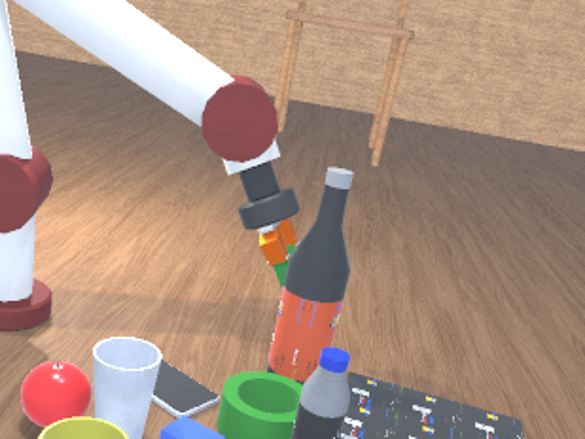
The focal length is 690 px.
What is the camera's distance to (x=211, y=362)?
0.938 meters

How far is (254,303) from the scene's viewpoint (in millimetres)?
1164

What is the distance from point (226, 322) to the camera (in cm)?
107.0

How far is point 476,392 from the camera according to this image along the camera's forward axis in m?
1.007

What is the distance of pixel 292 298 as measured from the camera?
83.6cm

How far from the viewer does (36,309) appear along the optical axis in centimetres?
92.5

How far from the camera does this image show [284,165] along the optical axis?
2.292 metres

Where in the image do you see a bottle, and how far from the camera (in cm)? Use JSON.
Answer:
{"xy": [320, 413], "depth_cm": 69.2}

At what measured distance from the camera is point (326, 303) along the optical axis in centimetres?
82.9
